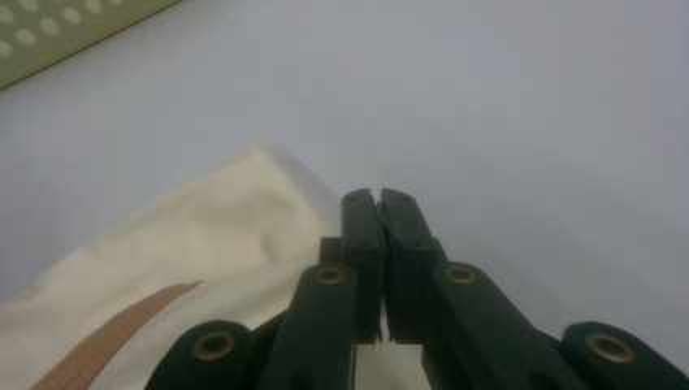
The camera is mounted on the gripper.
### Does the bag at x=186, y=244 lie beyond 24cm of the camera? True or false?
false

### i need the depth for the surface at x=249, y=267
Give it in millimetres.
132mm

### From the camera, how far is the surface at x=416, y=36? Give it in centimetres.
22.0cm

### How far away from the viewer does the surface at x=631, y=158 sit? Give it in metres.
0.160m

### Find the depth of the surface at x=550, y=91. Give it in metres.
0.186m

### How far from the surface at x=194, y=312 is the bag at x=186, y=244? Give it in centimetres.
2.5cm

